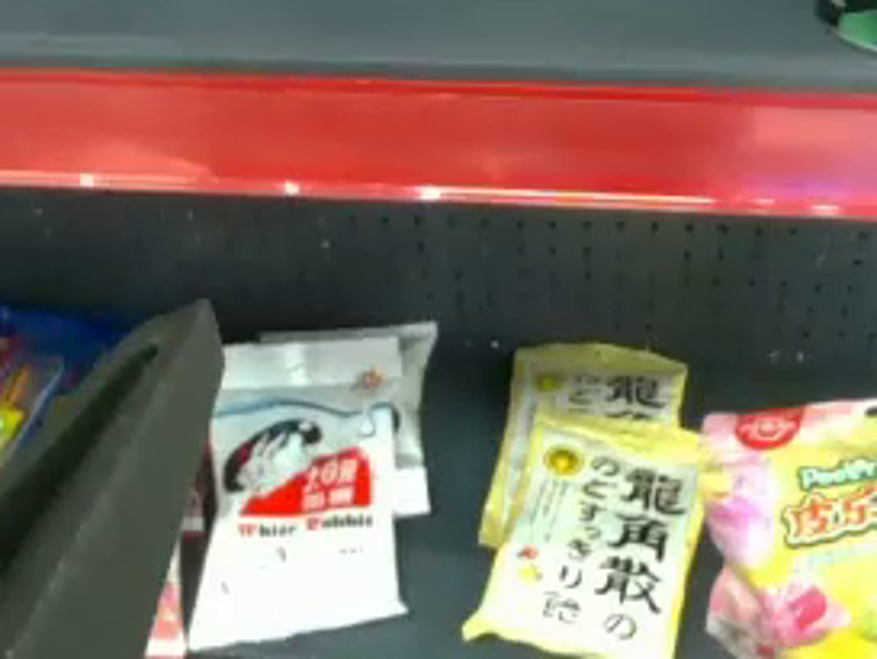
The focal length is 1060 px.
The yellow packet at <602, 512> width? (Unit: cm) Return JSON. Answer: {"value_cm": 12.2}
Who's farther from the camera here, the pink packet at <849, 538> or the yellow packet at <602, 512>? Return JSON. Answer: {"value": "yellow packet"}
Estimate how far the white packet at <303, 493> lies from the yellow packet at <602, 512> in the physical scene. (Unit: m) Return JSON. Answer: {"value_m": 0.199}
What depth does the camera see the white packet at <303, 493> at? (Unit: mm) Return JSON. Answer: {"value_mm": 703}
